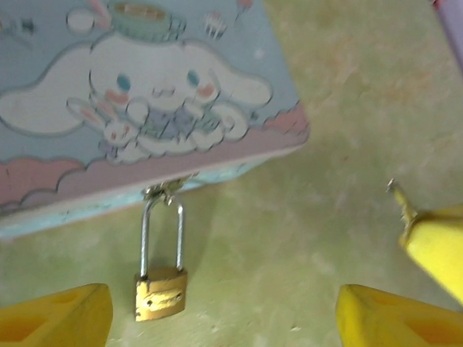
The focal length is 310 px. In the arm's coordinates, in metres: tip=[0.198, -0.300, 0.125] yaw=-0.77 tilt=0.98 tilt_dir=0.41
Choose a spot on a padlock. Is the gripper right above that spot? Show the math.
Padlock: at (160, 294)
Spot straight below the gripper: (142, 287)
Error right in the picture ≈ 0.011 m
Error up in the picture ≈ -0.003 m
Picture right, in the arm's axes = (cos(yaw), sin(yaw)) = (cos(-0.77), sin(-0.77)) = (0.718, -0.696)
Picture up, in the arm's axes = (-sin(yaw), cos(yaw)) = (0.696, 0.718)
Move = error right × picture right + error up × picture up = 0.011 × (0.718, -0.696) + (-0.003) × (0.696, 0.718) = (0.006, -0.010) m
Target = tip + move = (0.198, -0.300) + (0.006, -0.010) = (0.204, -0.310) m
Length of the move = √(0.006² + (-0.010)²) = 0.012 m
Lined up (within 0.02 m)? 0.012 < 0.02, so yes
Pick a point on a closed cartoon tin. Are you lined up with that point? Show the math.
Closed cartoon tin: at (124, 95)
Spot straight below the gripper: (142, 287)
Error right in the picture ≈ -0.031 m
Error up in the picture ≈ 0.075 m
Picture right, in the arm's axes = (cos(yaw), sin(yaw)) = (cos(-0.77), sin(-0.77)) = (0.718, -0.696)
Picture up, in the arm's axes = (-sin(yaw), cos(yaw)) = (0.696, 0.718)
Move = error right × picture right + error up × picture up = -0.031 × (0.718, -0.696) + 0.075 × (0.696, 0.718) = (0.030, 0.075) m
Target = tip + move = (0.198, -0.300) + (0.030, 0.075) = (0.228, -0.225) m
Length of the move = √(0.030² + 0.075²) = 0.081 m
Lined up (within 0.02 m)? 0.081 ≥ 0.02, so no
